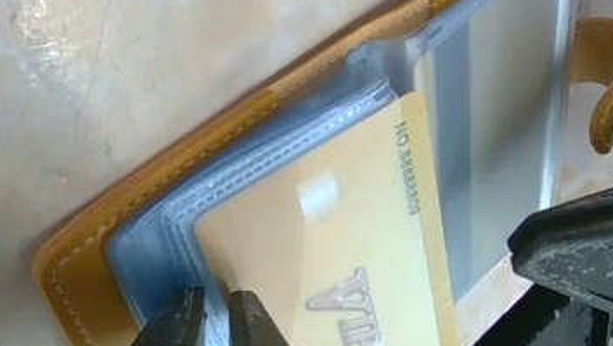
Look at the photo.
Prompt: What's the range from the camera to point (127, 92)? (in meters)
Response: 0.125

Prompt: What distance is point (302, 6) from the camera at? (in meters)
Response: 0.147

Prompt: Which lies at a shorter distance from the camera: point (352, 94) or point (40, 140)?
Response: point (40, 140)

